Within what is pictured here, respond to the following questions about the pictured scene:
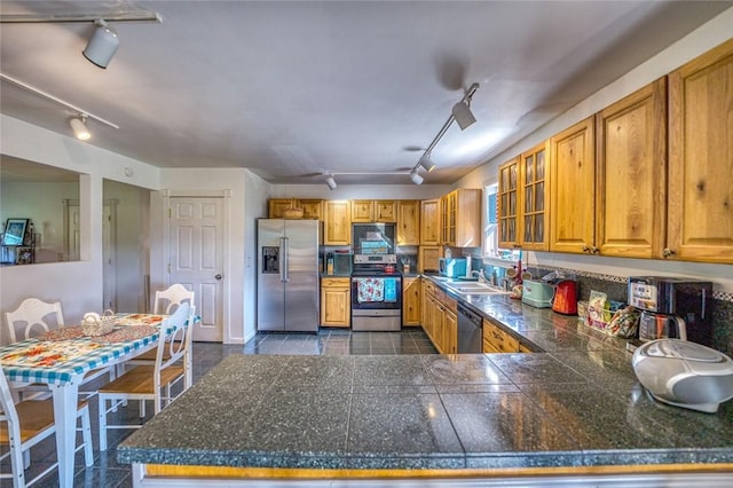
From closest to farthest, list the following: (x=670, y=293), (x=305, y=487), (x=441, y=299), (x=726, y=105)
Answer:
(x=305, y=487)
(x=726, y=105)
(x=670, y=293)
(x=441, y=299)

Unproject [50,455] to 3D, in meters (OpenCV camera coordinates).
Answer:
(-2.06, 1.38, 2.04)

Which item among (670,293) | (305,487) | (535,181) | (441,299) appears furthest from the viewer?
(441,299)

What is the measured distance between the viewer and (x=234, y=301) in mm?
4297

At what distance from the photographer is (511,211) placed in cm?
284

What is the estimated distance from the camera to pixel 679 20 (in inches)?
54.2

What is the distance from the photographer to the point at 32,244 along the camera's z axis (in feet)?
15.8

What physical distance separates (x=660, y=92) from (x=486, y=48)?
30.6 inches

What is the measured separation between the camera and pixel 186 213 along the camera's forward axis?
14.2ft

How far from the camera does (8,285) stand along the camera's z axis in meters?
2.47

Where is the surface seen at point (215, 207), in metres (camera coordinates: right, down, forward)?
(-2.08, -0.50, 4.32)

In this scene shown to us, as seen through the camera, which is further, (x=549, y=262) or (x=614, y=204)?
(x=549, y=262)

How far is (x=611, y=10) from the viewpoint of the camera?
4.31 feet

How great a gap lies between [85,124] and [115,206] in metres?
3.07

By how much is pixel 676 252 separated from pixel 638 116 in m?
0.67

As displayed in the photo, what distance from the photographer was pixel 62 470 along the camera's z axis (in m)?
1.65

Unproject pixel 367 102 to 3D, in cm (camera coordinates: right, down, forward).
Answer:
(0, -100, 221)

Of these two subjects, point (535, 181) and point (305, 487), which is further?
point (535, 181)

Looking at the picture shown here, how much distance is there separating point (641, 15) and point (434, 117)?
129cm

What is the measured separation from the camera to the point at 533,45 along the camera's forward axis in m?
1.55

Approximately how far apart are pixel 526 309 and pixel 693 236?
4.39 feet

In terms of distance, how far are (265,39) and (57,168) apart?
9.48 feet

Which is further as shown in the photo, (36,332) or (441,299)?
(441,299)
